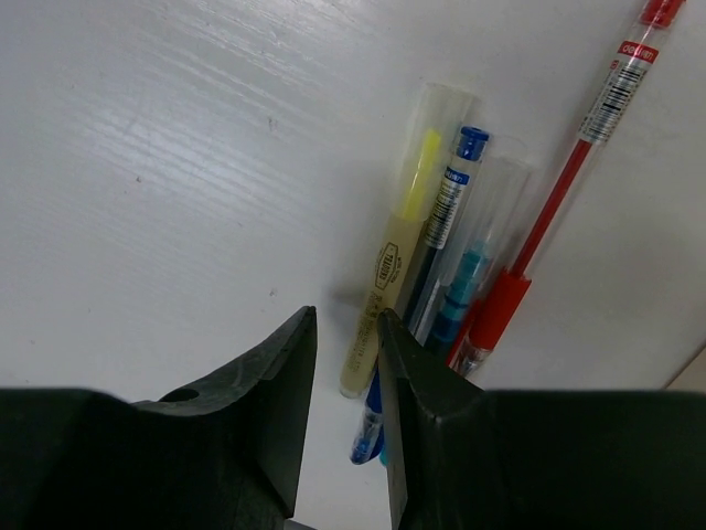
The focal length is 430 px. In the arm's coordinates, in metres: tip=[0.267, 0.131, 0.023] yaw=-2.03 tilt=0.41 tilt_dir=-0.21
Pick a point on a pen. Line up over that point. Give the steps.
Pen: pixel (445, 107)
Going straight down, the gripper lands at: (350, 300)
Gap right in the picture ≈ 0.028 m
Gap up in the picture ≈ 0.069 m
Picture right, in the arm's axes = (cos(yaw), sin(yaw)) = (cos(-2.03), sin(-2.03)) = (-0.443, -0.896)
Picture up, in the arm's axes = (-sin(yaw), cos(yaw)) = (0.896, -0.443)
Move = gap right * picture right + gap up * picture up = 0.028 * (-0.443, -0.896) + 0.069 * (0.896, -0.443) = (0.049, -0.056) m
New position = tip + move = (0.267, 0.131) + (0.049, -0.056) = (0.316, 0.075) m
Length of the move = sqrt(0.049^2 + (-0.056)^2) = 0.074 m
Lined up before the move (within 0.02 m)? 0.074 >= 0.02, so no
